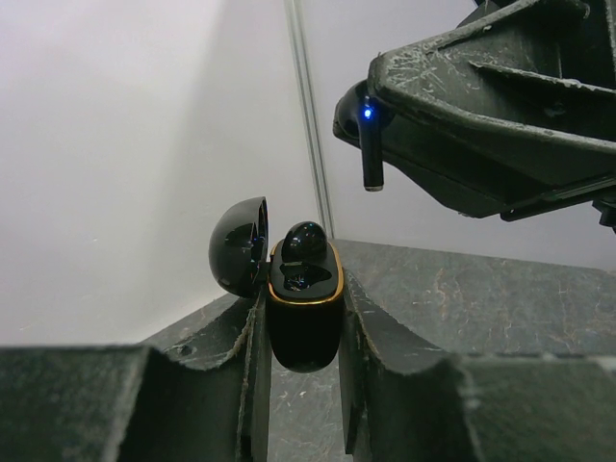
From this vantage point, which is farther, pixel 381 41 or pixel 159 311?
pixel 381 41

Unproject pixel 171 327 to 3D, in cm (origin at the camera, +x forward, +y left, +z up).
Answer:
(70.8, 26.7, -17.9)

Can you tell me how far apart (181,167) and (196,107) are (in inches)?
5.08

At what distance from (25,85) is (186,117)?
26.1 cm

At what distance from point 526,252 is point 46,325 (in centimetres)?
87.8

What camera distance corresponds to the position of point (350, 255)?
0.905m

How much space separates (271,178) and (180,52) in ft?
1.110

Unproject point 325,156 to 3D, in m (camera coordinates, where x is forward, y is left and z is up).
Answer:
(1.026, -0.032, 0.207)

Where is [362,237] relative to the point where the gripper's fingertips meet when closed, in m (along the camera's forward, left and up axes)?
(0.878, -0.133, 0.006)

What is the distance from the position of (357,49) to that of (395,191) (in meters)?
0.337

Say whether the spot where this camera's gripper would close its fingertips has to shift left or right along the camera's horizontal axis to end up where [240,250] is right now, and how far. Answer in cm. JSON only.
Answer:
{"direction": "left", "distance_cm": 2.1}

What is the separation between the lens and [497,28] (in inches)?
4.74

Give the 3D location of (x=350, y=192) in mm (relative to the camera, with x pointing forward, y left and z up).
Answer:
(1008, -98, 108)

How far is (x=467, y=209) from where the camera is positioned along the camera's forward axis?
0.514 ft

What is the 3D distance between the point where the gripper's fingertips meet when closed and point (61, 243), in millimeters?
609

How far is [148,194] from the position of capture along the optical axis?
70.5cm

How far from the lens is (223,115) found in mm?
813

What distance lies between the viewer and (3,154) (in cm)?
53.8

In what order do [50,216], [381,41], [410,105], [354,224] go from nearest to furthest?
[410,105]
[50,216]
[381,41]
[354,224]

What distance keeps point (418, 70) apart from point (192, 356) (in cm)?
9.1

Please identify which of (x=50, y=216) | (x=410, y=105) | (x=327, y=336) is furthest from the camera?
(x=50, y=216)

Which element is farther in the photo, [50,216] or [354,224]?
[354,224]

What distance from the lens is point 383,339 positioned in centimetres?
8.4

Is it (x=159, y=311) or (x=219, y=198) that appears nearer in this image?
(x=159, y=311)

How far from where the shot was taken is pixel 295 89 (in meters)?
0.970

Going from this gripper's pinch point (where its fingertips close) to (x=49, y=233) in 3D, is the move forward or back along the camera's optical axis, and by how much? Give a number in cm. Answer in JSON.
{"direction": "forward", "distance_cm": 44.0}

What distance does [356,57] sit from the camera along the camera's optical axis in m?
0.867
